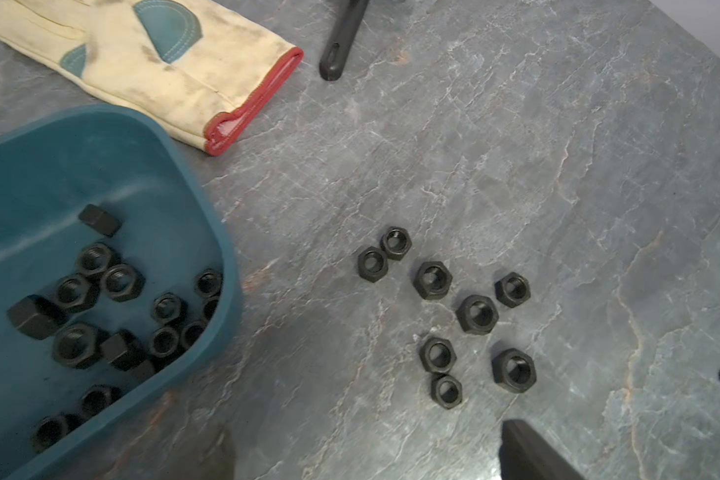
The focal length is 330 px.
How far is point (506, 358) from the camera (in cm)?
21.8
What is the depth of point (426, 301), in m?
0.24
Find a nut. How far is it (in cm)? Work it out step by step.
Pixel: (512, 365)
Edge pixels: (493, 374), (535, 367)
Apparent size = √((535 - 493)² + (374 - 367)²) = 43 px
Actual size ≈ 2.8 cm
Distance = focal length × actual size / apparent size = 330 × 2.8 / 43 = 21.5 cm
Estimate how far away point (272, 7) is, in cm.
32.9
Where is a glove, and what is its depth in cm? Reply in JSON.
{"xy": [153, 48], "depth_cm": 27.7}
